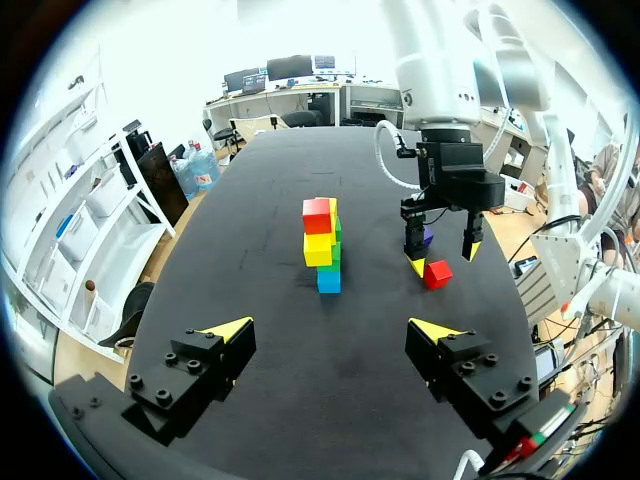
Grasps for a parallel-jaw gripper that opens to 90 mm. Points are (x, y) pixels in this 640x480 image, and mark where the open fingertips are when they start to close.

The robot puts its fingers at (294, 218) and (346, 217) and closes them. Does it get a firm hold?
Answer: Yes

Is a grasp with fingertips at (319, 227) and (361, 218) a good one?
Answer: No

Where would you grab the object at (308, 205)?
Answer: [[296, 227], [343, 226]]

